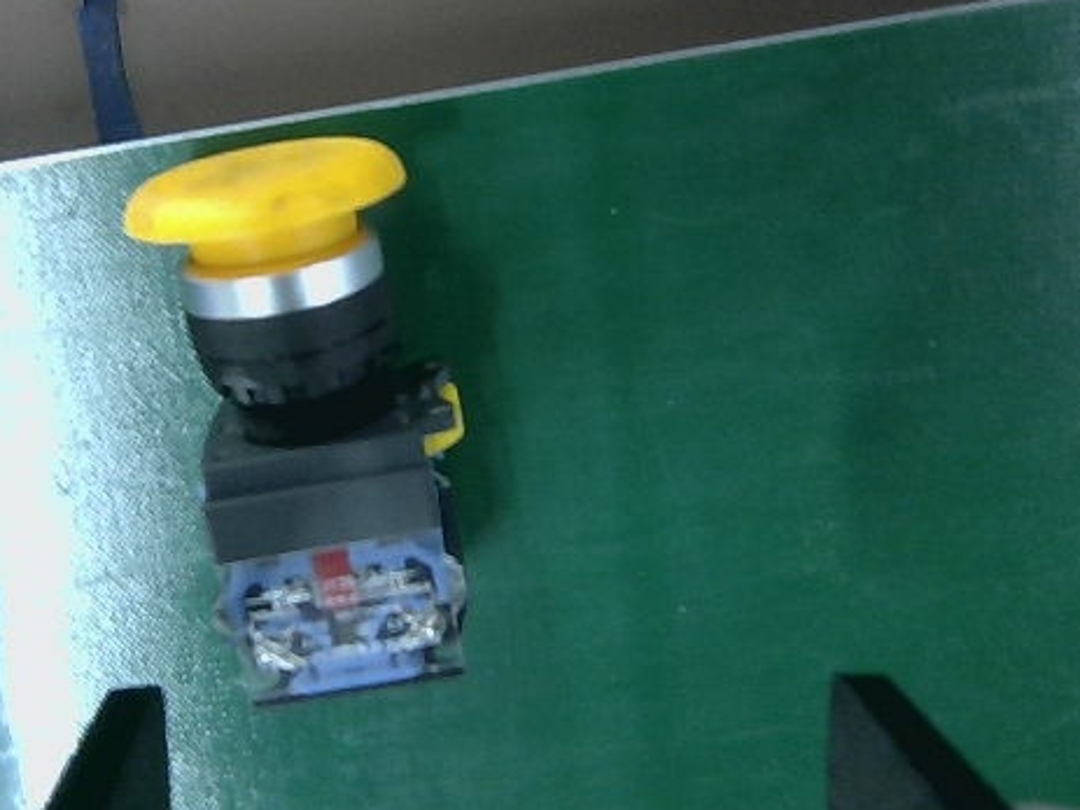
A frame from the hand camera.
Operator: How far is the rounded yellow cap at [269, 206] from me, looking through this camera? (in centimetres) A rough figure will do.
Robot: It's about 15 centimetres away.
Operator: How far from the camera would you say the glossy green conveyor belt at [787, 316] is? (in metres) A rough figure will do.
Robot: Looks like 0.18 metres.
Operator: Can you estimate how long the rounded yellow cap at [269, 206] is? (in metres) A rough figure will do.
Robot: That's around 0.04 metres.
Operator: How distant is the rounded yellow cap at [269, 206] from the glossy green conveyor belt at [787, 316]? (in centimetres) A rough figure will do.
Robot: Approximately 9 centimetres.
